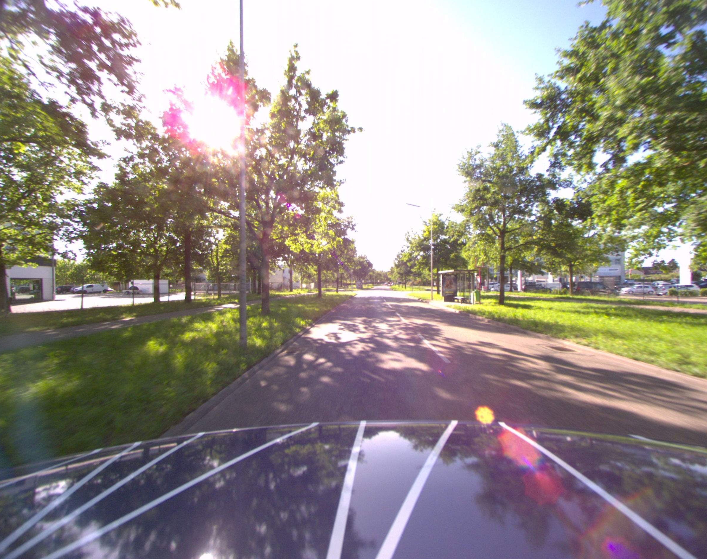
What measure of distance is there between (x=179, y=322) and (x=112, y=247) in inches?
645

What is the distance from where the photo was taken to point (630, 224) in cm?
722

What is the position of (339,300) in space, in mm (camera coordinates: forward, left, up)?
(23671, 1169, -1877)

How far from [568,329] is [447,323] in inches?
158

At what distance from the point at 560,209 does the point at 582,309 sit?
554 centimetres

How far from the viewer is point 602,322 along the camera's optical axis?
357 inches

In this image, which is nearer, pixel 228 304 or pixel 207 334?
pixel 207 334

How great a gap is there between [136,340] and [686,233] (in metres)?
13.4

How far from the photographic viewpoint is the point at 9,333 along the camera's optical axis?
334 inches

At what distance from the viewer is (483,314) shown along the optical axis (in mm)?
12238

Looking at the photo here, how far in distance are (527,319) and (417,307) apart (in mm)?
8435

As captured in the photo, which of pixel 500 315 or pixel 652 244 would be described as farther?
pixel 652 244

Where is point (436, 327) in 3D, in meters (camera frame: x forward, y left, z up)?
(9.80, -3.09, -1.79)

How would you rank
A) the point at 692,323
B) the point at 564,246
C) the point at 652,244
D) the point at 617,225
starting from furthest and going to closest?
1. the point at 652,244
2. the point at 564,246
3. the point at 692,323
4. the point at 617,225

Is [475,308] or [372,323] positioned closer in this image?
[372,323]

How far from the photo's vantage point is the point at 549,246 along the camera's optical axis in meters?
13.7

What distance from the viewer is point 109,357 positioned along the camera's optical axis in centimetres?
601

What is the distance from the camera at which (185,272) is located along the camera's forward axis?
22029 mm

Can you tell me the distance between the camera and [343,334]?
8.97 metres

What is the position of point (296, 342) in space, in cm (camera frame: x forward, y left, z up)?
(791, 165, -184)

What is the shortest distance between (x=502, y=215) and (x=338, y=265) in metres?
22.2

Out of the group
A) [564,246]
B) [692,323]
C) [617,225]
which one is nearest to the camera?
[617,225]

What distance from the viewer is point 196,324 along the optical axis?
9776 millimetres
